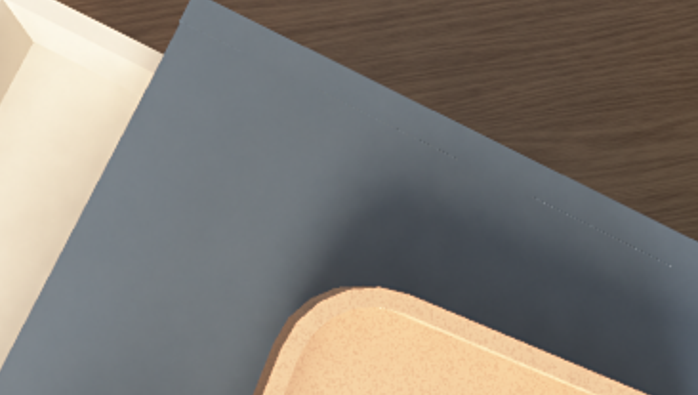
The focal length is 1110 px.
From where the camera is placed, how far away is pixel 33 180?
478mm

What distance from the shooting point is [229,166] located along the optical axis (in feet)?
1.23

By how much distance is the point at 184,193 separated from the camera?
0.37 meters

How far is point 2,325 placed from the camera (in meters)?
0.47

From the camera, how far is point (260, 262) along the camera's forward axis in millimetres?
373

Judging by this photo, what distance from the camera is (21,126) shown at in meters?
0.48

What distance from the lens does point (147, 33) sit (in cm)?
62.3

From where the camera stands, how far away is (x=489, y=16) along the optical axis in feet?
2.13
